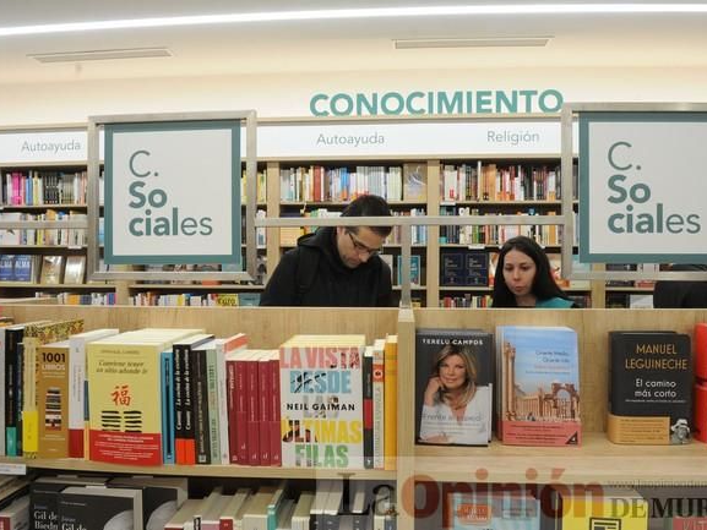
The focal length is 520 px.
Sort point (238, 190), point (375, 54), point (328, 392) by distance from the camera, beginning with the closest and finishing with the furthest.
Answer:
point (328, 392) < point (238, 190) < point (375, 54)

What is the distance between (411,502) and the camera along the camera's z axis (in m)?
1.12

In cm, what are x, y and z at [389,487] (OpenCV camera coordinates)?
(9, 55, 128)

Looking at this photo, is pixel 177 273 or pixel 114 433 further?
pixel 177 273

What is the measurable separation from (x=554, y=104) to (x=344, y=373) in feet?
14.7

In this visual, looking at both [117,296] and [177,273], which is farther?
[117,296]

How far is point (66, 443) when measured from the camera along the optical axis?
129 centimetres

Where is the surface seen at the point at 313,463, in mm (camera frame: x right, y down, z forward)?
(-96, 471, 1226)

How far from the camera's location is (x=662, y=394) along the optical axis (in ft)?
4.15

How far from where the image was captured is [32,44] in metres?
4.51

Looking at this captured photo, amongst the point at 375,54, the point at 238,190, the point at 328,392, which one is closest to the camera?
the point at 328,392

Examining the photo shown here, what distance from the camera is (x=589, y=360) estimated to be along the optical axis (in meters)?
1.39

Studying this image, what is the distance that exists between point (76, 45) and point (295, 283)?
12.6ft

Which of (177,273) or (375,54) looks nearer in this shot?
(177,273)

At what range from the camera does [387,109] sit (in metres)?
5.00

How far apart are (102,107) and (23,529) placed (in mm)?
4847

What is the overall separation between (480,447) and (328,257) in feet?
3.27

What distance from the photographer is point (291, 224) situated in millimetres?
1483

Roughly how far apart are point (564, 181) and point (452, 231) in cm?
305

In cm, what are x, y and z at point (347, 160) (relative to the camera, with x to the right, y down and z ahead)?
(-5, -90, 446)

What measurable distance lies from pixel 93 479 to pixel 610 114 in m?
1.73

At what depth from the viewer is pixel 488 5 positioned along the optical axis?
374cm

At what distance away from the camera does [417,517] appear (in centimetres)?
129
